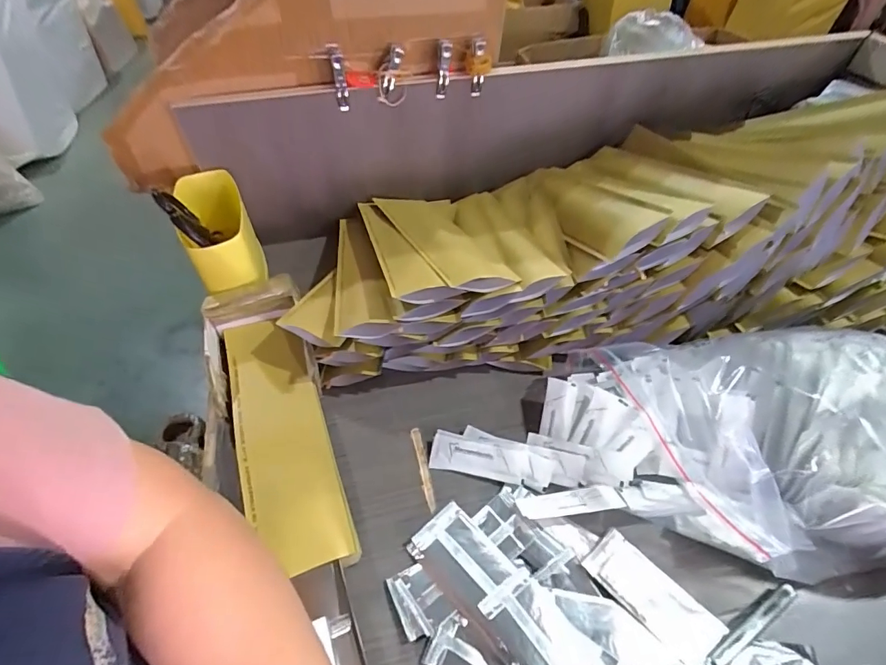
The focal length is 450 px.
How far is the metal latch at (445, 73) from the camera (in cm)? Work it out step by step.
Edge pixels: (445, 39), (443, 99)
Real size ≈ 7.1 cm
Apparent size = sqrt((445 - 443)^2 + (99 - 39)^2) = 60 px
Depth = focal length * real size / apparent size = 450 * 7.1 / 60 = 53.2 cm
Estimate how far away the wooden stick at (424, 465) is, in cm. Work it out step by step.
Edge pixels: (415, 427), (434, 512)
Real size ≈ 8.5 cm
Apparent size = sqrt((434 - 415)^2 + (512 - 427)^2) = 87 px
Depth = focal length * real size / apparent size = 450 * 8.5 / 87 = 44.0 cm
